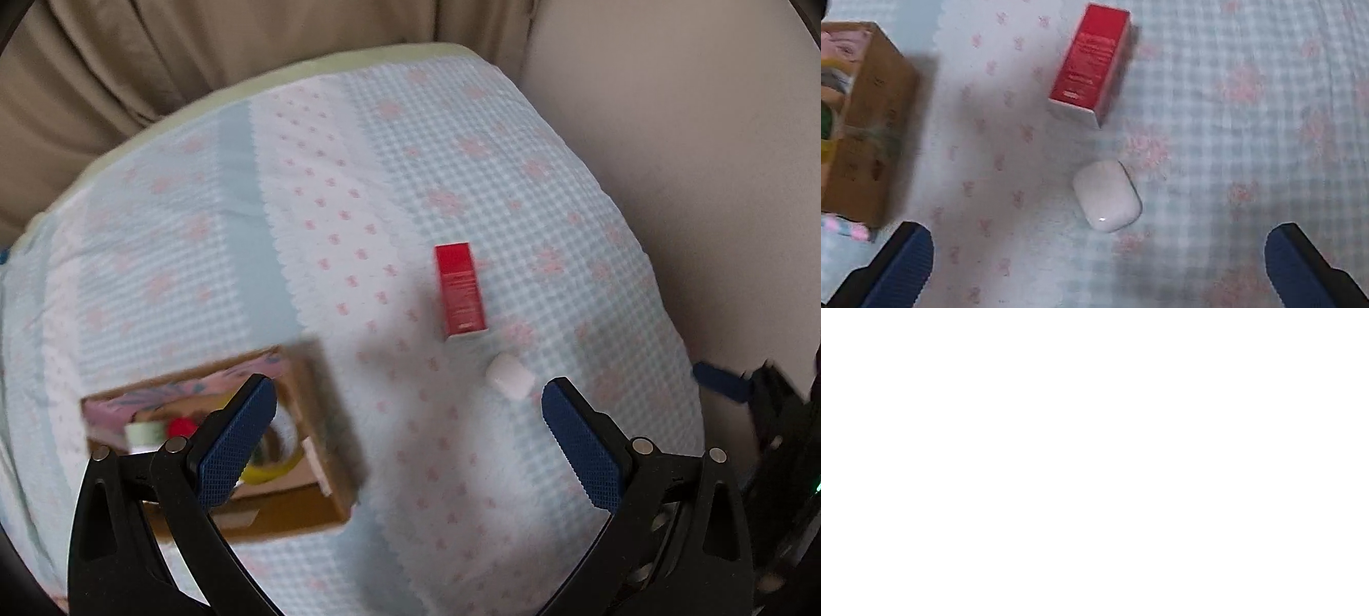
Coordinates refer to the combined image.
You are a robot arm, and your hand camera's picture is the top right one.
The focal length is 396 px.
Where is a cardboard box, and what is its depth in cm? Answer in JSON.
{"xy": [872, 121], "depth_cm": 30.4}
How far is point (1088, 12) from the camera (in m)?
0.349
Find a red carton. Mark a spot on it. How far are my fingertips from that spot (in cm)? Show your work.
Where the fingertips would meet: at (1098, 219), depth ≈ 12.9 cm
Red carton: at (1093, 63), depth ≈ 32.7 cm
Ahead = object depth − fingertip depth = 32.7 − 12.9 = 19.8 cm
Right of the fingertips ≈ -0.3 cm
Down from the fingertips ≈ -7.5 cm
Total distance = √(ahead² + right² + down²) = √(19.8² + (-0.3)² + (-7.5)²) = 21.2 cm
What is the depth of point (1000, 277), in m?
0.297
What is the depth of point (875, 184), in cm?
31.1
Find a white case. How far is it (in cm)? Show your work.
Position in the image: (1107, 194)
Edge pixels: (1092, 163), (1121, 228)
Span in pixels = √((1121 − 1092)² + (228 − 163)²) = 71 px
Real span ≈ 5.9 cm
Distance = focal length × real span ÷ span in pixels = 396 × 5.9 ÷ 71 = 32.9 cm
